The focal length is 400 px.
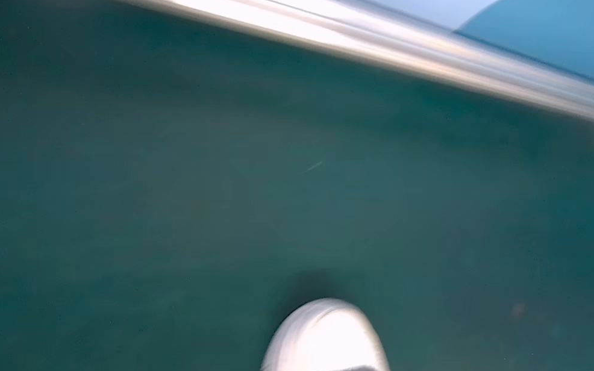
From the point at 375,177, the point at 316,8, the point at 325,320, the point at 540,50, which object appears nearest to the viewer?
the point at 325,320

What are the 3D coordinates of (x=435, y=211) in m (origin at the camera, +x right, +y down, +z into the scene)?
(0.164, 0.030, 0.455)

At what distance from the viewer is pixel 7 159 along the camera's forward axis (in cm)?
34.0

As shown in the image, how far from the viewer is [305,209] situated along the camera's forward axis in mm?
401

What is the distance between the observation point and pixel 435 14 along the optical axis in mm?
431

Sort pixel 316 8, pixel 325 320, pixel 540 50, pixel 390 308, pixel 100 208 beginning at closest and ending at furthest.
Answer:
1. pixel 325 320
2. pixel 100 208
3. pixel 316 8
4. pixel 390 308
5. pixel 540 50

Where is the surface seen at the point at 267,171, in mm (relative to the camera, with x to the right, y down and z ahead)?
(-25, -9, 402)

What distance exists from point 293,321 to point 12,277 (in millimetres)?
193

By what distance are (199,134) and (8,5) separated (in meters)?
0.15

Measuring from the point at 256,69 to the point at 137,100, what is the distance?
11.3 cm

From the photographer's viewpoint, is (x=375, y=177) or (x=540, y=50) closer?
(x=375, y=177)

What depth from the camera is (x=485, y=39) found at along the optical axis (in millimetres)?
461

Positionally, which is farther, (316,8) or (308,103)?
(308,103)

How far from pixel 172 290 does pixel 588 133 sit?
0.67m

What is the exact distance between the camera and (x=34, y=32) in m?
0.38

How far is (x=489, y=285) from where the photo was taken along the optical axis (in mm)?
447

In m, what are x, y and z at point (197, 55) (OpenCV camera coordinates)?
(-0.086, -0.108, 0.420)

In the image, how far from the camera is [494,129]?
1.764ft

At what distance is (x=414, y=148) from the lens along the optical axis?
47.5cm

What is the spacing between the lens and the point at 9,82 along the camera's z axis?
0.36 m

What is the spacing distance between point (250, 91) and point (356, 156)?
12.2 cm

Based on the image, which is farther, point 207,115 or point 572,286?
point 572,286

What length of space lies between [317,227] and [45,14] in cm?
26.8
